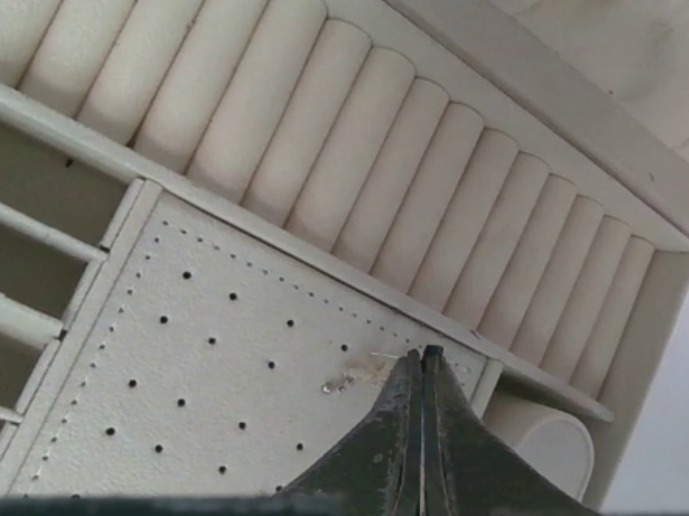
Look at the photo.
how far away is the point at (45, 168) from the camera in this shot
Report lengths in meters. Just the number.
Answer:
0.184
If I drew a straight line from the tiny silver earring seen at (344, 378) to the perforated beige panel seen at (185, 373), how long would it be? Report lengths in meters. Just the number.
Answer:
0.041
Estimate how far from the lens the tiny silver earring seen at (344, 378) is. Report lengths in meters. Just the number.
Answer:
0.180
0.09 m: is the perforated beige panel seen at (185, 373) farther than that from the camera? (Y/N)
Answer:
Y.
